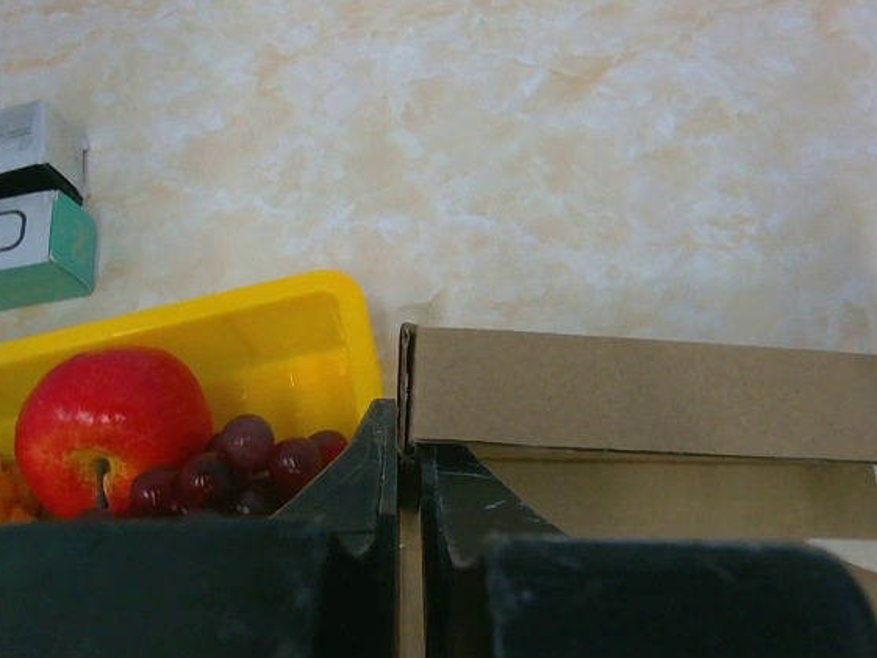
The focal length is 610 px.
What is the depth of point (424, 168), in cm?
36.1
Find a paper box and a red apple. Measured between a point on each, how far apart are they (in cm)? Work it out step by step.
Paper box: at (629, 438), depth ≈ 10.4 cm
Red apple: at (128, 407), depth ≈ 23.7 cm
Offset across the image ≈ 14.7 cm
Depth offset = 23.7 − 10.4 = 13.3 cm
Straight-line distance = √(offset across the image² + depth offset²) = √(14.7² + 13.3²) = 19.8 cm
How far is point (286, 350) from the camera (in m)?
0.311
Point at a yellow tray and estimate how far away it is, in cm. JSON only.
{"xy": [279, 350], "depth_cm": 30.9}
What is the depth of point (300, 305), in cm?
27.4
